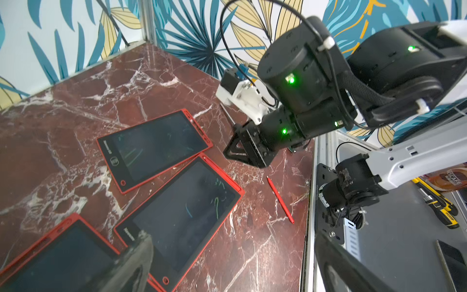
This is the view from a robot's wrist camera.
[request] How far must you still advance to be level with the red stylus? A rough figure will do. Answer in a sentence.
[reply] It's 26 cm.
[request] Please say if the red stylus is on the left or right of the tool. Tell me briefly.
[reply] Right.
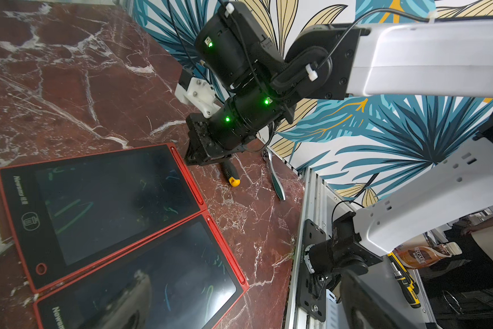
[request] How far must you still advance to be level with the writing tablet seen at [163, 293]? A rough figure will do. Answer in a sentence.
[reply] It's 9 cm.
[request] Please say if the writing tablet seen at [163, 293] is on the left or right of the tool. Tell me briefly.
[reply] Left.
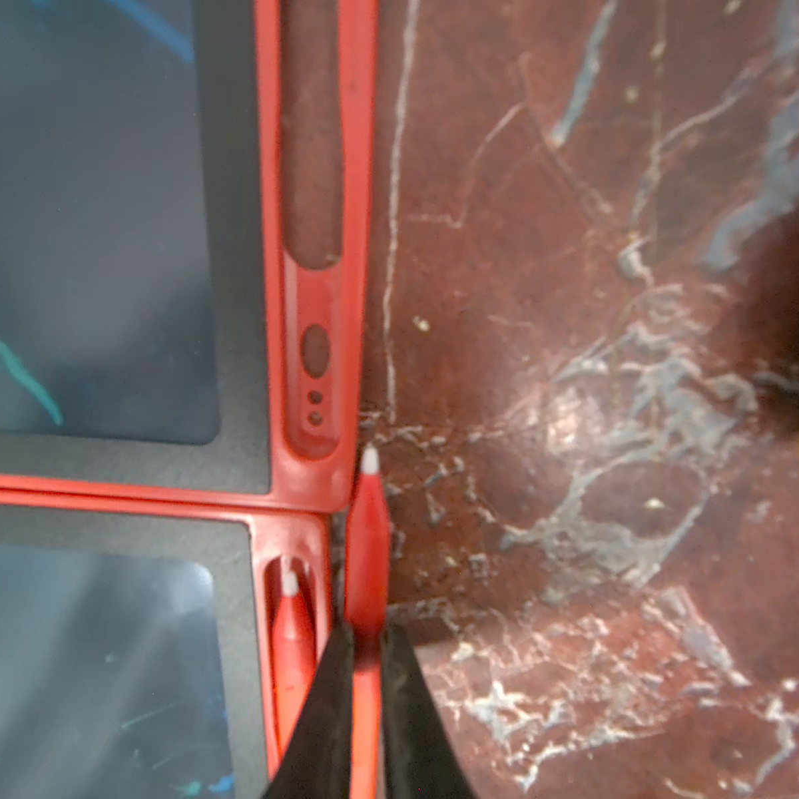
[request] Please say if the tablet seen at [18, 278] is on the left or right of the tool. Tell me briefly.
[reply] Left.
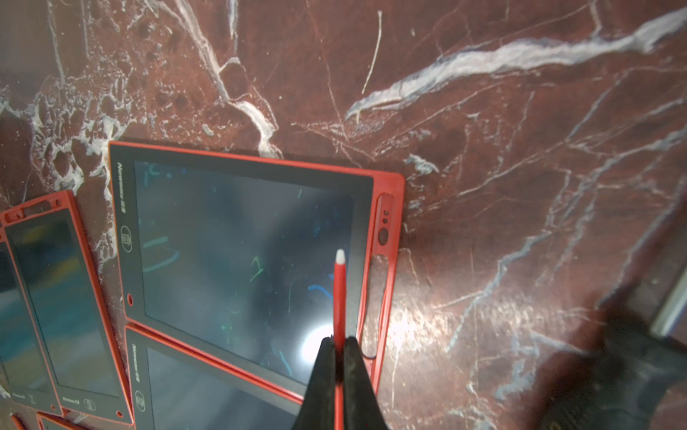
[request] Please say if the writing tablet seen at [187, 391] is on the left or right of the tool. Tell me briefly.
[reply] Left.
